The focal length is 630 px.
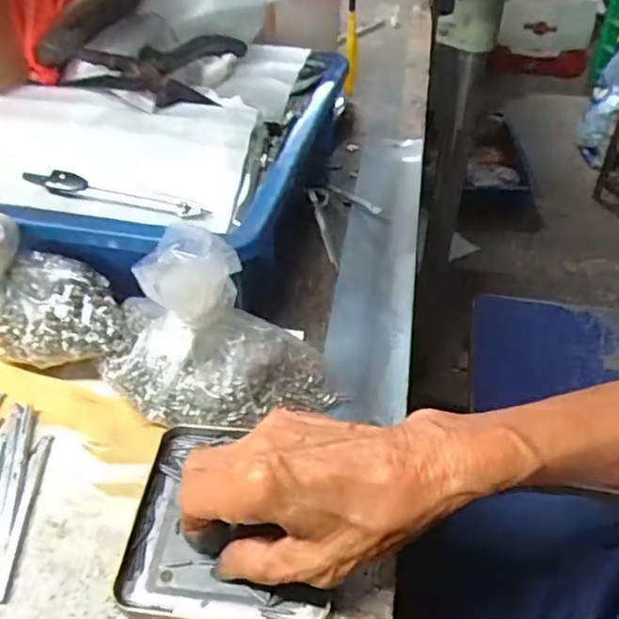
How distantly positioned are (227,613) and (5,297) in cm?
21.9

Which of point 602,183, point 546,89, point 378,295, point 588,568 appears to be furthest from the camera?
point 546,89

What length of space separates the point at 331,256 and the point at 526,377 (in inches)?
28.34

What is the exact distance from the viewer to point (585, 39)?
2.26 metres

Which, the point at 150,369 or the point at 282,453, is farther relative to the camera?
the point at 150,369

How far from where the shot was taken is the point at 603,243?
4.949 ft

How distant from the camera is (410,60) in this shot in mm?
766

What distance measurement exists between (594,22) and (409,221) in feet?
7.25

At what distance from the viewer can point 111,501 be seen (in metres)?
0.32

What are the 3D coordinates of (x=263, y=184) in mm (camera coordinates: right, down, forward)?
(-29, -79, 399)

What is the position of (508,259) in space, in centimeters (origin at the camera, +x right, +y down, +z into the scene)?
(47.9, -12.1, 150.9)

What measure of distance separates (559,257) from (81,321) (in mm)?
1345

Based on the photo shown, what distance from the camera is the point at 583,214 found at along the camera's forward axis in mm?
1664

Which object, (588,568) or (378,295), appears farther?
(378,295)

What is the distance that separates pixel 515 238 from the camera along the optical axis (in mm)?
1566

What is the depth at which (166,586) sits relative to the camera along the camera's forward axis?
0.29 metres

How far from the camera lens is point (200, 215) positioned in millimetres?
373

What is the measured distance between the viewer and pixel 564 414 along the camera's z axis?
282mm

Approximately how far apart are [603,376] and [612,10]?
1596mm

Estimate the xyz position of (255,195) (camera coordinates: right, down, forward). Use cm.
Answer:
(-3.4, -7.2, 39.5)

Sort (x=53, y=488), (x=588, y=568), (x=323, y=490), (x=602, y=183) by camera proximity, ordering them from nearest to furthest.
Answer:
(x=323, y=490) → (x=53, y=488) → (x=588, y=568) → (x=602, y=183)

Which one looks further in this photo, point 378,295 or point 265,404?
point 378,295

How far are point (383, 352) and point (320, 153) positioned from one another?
24.8 centimetres
